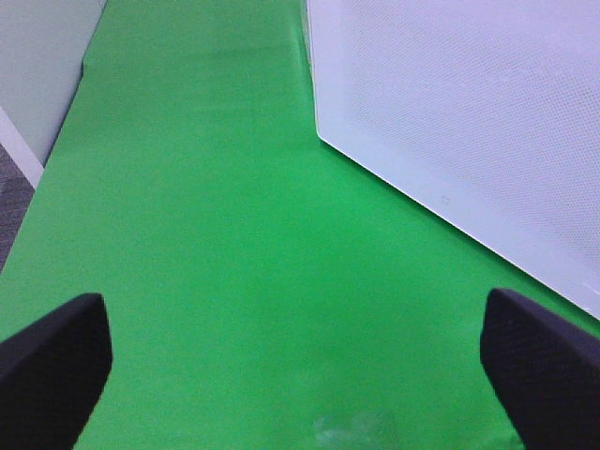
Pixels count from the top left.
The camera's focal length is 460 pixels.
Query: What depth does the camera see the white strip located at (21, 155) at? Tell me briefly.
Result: Looks like 59.5 centimeters.
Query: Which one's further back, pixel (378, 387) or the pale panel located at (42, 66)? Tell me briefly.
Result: The pale panel located at (42, 66) is farther.
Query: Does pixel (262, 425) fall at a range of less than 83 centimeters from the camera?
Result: yes
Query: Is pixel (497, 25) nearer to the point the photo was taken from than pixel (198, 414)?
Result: yes
